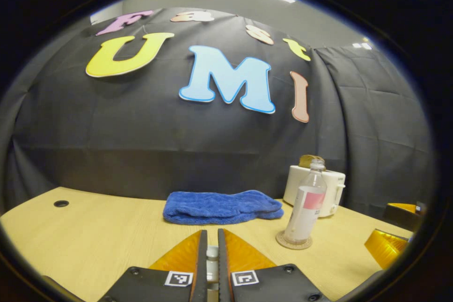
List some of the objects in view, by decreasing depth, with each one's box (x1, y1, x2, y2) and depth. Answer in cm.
- brown letter I: [290, 71, 309, 123], 56.7 cm
- blue letter M: [179, 45, 275, 114], 44.4 cm
- blue towel: [163, 190, 284, 225], 35.3 cm
- clear plastic bottle: [283, 159, 327, 244], 22.8 cm

